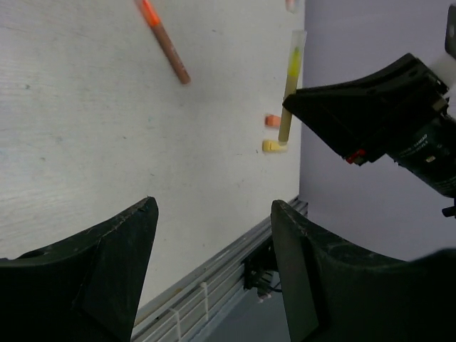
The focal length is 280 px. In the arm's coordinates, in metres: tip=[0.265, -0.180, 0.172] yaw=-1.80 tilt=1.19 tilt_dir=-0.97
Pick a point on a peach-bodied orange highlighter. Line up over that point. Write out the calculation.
Peach-bodied orange highlighter: at (174, 60)
Where the gripper would land: (54, 180)
Gap right in the image ≈ 0.138 m
Gap up in the image ≈ 0.125 m
Image right, in the arm's axes = (cos(yaw), sin(yaw)) = (cos(-1.80), sin(-1.80)) = (-0.227, -0.974)
Image up, in the arm's axes = (-sin(yaw), cos(yaw)) = (0.974, -0.227)
Move = gap right * image right + gap up * image up = 0.138 * (-0.227, -0.974) + 0.125 * (0.974, -0.227) = (0.090, -0.163) m
New position = tip + move = (0.265, -0.180) + (0.090, -0.163) = (0.355, -0.343) m
Length of the move = sqrt(0.090^2 + (-0.163)^2) = 0.186 m
Already lined up (within 0.02 m)? 0.186 >= 0.02, so no
